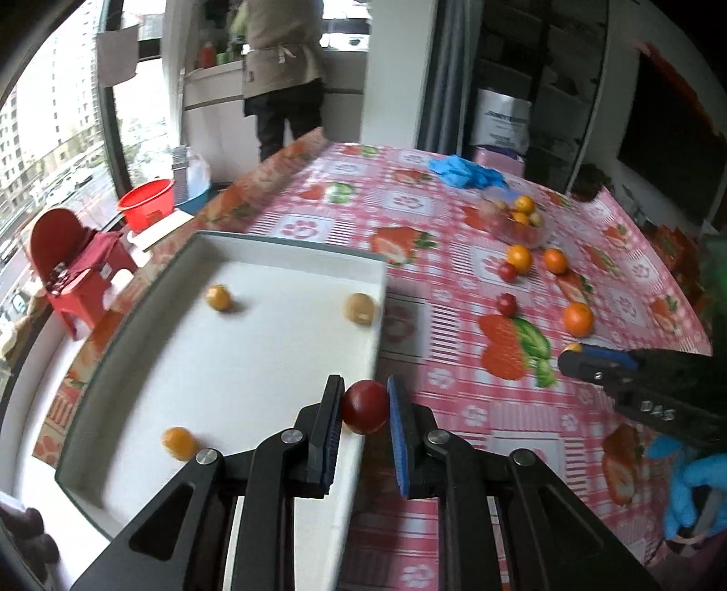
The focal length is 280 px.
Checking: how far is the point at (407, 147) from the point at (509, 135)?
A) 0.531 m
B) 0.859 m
A)
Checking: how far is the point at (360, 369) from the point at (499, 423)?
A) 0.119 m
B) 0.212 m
A)
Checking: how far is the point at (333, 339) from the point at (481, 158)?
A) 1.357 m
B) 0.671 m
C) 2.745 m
A)
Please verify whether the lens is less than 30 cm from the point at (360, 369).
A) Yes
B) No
A)
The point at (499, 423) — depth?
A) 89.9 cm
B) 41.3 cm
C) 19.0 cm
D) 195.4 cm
C)
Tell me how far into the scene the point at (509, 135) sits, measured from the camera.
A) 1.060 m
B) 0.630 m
A)
